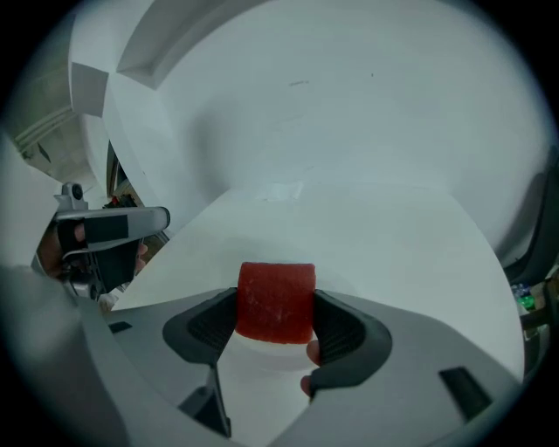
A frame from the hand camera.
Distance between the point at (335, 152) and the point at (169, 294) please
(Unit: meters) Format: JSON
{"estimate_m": 0.502}
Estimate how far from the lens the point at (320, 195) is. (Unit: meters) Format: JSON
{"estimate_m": 0.326}
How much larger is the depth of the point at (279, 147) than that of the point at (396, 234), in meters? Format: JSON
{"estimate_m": 0.168}
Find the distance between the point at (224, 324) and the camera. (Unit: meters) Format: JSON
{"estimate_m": 0.073}
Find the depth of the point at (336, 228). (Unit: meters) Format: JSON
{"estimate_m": 0.236}
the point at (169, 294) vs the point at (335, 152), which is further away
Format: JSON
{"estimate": "point at (335, 152)"}
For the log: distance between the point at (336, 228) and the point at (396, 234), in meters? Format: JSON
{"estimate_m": 0.113}
